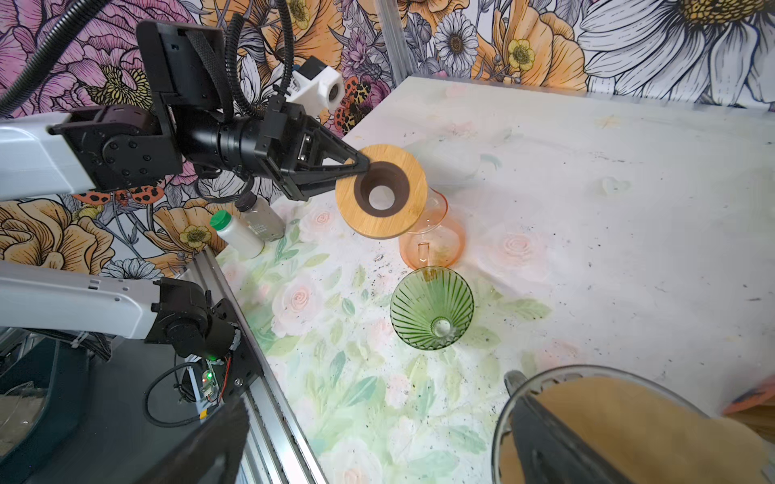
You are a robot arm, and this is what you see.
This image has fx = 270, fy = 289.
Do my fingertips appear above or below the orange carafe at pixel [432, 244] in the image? Below.
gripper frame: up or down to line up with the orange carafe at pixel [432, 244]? Down.
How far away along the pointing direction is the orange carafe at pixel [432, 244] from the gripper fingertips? About 270 mm.
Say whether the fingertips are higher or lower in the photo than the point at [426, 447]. Higher.
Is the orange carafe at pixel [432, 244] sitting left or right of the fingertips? Right.
